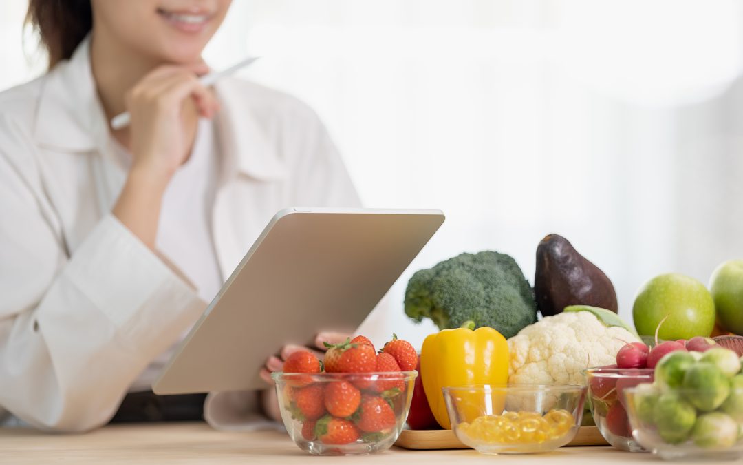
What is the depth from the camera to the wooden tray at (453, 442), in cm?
173.3
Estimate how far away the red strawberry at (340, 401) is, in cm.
165.3
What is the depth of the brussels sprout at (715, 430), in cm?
158.3
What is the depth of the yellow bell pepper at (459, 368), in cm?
177.1
